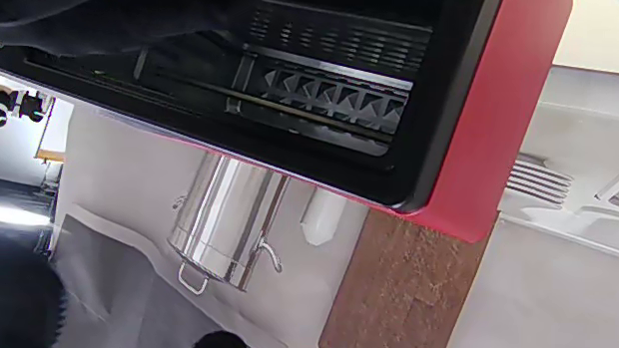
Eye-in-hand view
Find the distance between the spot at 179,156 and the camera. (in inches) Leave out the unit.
35.8
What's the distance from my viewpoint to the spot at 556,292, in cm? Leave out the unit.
49.0
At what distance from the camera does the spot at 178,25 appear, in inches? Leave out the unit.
9.0
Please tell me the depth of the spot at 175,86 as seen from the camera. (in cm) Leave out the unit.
40.8
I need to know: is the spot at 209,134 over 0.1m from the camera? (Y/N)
Y
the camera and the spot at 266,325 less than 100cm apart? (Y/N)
Y
